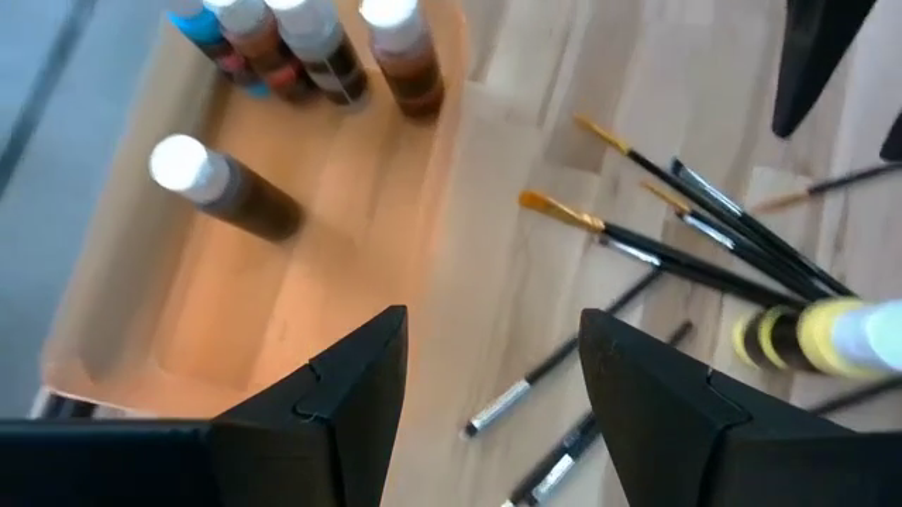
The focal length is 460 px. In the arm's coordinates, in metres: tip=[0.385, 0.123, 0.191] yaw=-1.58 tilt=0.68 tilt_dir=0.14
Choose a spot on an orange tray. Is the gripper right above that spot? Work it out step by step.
Orange tray: pixel (155, 351)
Spot straight below the gripper: (506, 380)
Error right in the image ≈ -0.230 m
Error up in the image ≈ 0.019 m
Image right, in the arm's axes = (cos(yaw), sin(yaw)) = (cos(-1.58), sin(-1.58)) = (-0.009, -1.000)
Image up, in the arm's axes = (-sin(yaw), cos(yaw)) = (1.000, -0.009)
Move = error right × image right + error up × image up = -0.230 × (-0.009, -1.000) + 0.019 × (1.000, -0.009) = (0.021, 0.230) m
Target = tip + move = (0.385, 0.123) + (0.021, 0.230) = (0.406, 0.353) m
Distance to move = √(0.021² + 0.230²) = 0.231 m
Lined up (within 0.02 m)? 0.231 ≥ 0.02, so no
